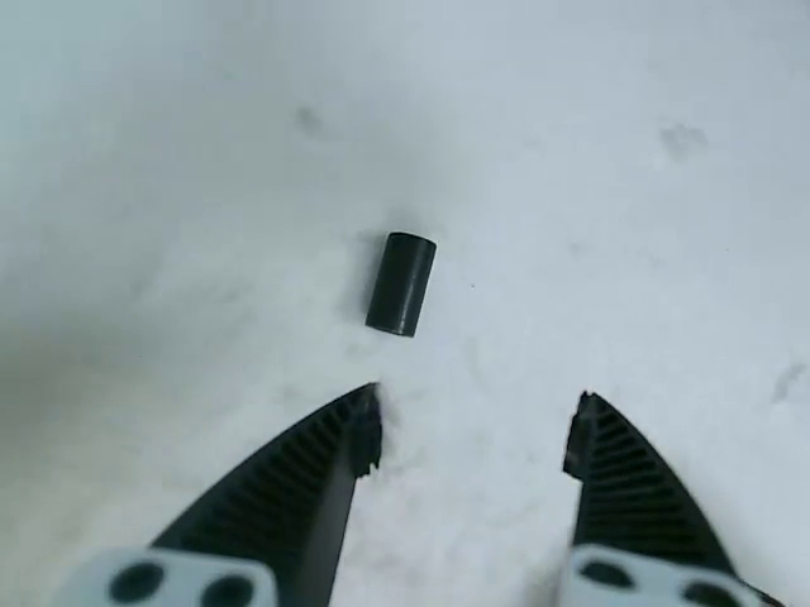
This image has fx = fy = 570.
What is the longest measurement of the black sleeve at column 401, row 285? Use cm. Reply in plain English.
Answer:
The object referred to as the black sleeve at column 401, row 285 is roughly 3.3 centimetres long.
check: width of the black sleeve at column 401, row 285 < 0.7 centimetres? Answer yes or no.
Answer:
no
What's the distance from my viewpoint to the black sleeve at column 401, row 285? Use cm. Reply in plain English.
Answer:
Relative to the camera, the black sleeve at column 401, row 285 sits at a depth of 18.7 centimetres.
